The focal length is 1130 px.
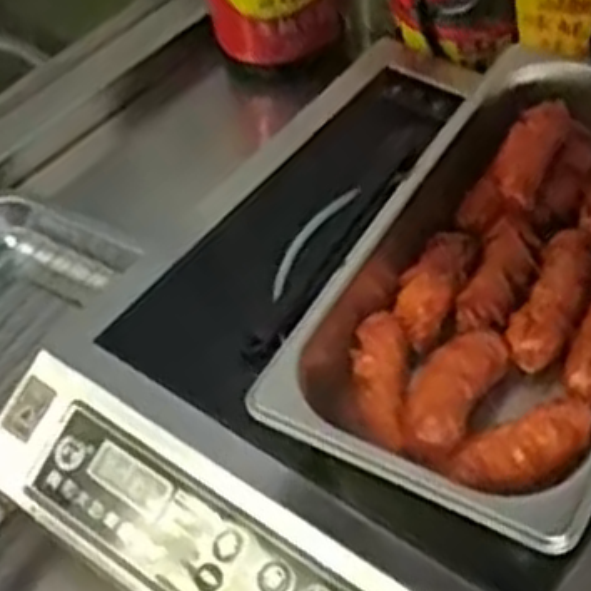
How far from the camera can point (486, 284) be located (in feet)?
2.131

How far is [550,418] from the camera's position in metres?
0.583

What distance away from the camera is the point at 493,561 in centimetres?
60.2

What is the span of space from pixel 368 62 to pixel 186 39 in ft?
0.778

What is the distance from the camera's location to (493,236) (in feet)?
2.166

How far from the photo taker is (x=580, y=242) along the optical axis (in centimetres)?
65.7

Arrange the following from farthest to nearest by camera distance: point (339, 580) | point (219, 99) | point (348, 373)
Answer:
1. point (219, 99)
2. point (348, 373)
3. point (339, 580)

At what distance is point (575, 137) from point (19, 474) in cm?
39.0

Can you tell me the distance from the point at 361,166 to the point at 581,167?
0.150 metres

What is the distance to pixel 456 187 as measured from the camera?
681mm

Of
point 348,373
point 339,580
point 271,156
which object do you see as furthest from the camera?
point 271,156

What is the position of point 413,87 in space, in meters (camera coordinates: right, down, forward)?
(0.086, -0.152, 0.818)

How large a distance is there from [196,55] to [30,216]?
0.768ft

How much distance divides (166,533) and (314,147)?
287 millimetres

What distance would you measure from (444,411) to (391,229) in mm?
114

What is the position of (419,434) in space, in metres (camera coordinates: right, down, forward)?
(0.062, 0.069, 0.570)

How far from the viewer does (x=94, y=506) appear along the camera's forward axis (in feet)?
2.131

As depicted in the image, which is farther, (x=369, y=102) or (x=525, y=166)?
(x=369, y=102)

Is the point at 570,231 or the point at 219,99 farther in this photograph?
the point at 219,99

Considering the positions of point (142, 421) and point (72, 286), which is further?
point (72, 286)

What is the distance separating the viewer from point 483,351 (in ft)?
1.972

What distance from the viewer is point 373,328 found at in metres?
0.638

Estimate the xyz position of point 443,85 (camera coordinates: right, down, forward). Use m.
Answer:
(0.109, -0.155, 0.828)
